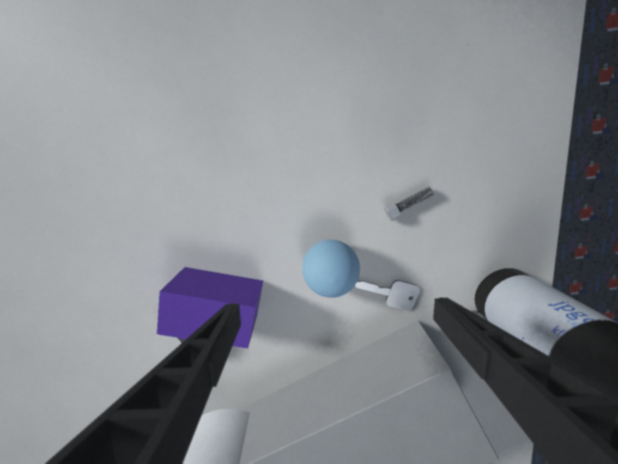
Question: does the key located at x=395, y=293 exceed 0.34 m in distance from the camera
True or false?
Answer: false

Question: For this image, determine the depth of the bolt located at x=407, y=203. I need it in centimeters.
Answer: 21.1 cm

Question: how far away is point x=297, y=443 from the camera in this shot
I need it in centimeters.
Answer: 20.7 cm

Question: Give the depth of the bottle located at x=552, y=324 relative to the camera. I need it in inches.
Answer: 6.8 in

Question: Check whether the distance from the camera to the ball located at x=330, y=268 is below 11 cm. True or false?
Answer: false

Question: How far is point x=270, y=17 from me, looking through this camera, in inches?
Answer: 7.3 in

